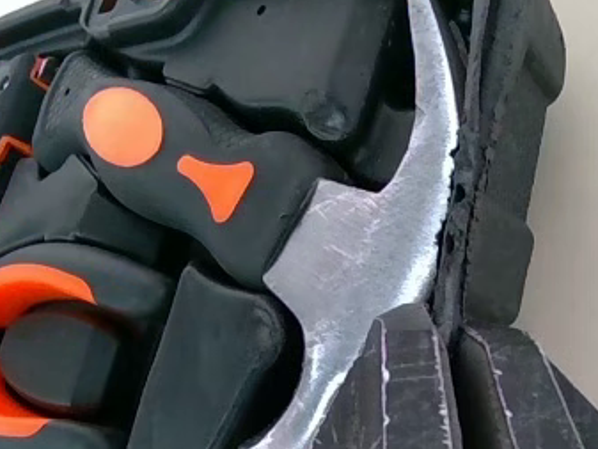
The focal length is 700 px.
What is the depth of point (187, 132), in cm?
15.3
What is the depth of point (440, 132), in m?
0.110
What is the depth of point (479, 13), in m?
0.110
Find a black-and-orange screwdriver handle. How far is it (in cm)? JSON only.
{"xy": [228, 185], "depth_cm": 14.2}
